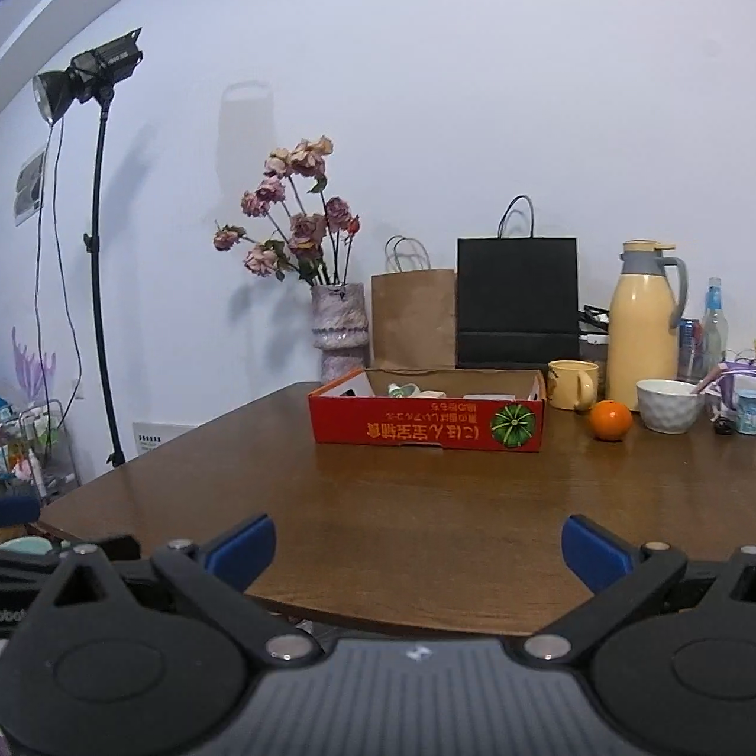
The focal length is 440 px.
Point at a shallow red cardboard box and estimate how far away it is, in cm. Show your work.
Location: (351, 410)
Opposite edges: (309, 407), (543, 411)
Size in pixels = √((543 - 309)² + (411 - 407)²) = 234 px
Real size ≈ 32.5 cm
Depth = focal length × real size / size in pixels = 440 × 32.5 / 234 = 61.1 cm
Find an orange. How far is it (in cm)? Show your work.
Location: (611, 420)
Opposite edges: (610, 400), (610, 441)
Size in pixels = 441 - 400 = 41 px
Real size ≈ 5.7 cm
Depth = focal length × real size / size in pixels = 440 × 5.7 / 41 = 61.2 cm
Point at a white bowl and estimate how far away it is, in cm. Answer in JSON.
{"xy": [670, 407], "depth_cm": 58.9}
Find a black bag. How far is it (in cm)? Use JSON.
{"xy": [515, 290], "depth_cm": 86.5}
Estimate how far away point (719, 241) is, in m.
0.809
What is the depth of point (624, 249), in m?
0.720
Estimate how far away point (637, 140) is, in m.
0.795
